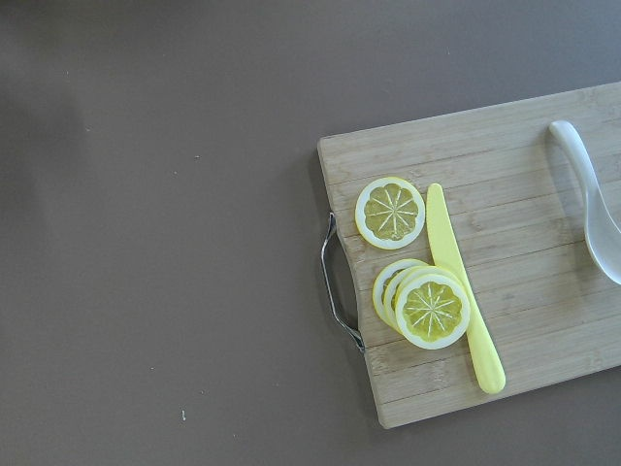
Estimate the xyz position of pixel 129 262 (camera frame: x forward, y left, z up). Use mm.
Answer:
(362, 146, -22)

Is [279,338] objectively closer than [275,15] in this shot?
Yes

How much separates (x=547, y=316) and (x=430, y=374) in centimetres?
11.1

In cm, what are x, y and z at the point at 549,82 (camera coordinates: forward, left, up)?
(41.1, -21.8, 14.0)

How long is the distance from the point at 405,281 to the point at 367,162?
4.00 inches

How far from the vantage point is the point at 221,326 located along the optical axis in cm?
36.3

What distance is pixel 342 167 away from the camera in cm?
37.0

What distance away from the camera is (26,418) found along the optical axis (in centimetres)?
34.3

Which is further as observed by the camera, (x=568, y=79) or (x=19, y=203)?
(x=568, y=79)

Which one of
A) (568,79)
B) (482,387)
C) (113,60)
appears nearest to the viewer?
(482,387)

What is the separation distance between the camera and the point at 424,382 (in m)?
0.358

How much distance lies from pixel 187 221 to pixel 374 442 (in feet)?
0.766

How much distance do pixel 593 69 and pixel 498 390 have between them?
0.305m

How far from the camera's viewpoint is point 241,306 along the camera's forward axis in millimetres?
366

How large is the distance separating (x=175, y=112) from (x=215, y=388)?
22.9 centimetres

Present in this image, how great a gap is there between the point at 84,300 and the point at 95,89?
174mm

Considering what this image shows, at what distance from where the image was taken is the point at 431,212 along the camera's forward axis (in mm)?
370

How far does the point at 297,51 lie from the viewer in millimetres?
394

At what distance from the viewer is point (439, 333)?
1.137ft

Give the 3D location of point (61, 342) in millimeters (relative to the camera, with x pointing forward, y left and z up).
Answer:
(351, 194, -83)

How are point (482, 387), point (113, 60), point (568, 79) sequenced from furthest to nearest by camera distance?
point (568, 79), point (113, 60), point (482, 387)

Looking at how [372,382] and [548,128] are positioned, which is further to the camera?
[548,128]

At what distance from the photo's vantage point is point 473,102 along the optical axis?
0.403 metres
